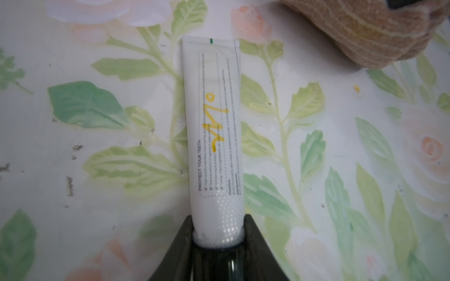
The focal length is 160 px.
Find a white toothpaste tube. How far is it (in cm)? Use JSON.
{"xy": [211, 57], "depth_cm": 13.0}
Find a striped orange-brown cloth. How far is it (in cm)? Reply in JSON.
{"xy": [380, 35], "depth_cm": 11.9}
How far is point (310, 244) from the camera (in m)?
0.106
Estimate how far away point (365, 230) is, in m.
0.118
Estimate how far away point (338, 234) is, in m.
0.112
